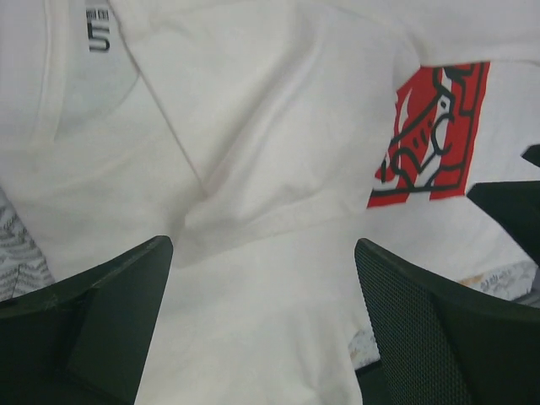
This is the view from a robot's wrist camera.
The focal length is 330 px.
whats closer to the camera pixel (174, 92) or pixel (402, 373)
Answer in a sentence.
Pixel (402, 373) is nearer the lens.
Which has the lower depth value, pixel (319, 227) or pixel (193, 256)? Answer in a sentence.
Pretty sure it's pixel (193, 256).
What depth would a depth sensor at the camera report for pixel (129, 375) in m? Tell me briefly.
About 0.107 m.
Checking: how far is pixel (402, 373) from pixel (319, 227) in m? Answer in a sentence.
My estimate is 0.189 m.
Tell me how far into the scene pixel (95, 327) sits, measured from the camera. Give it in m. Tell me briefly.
Roughly 0.085 m.
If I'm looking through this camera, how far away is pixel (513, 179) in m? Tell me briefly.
Looks like 0.432 m.
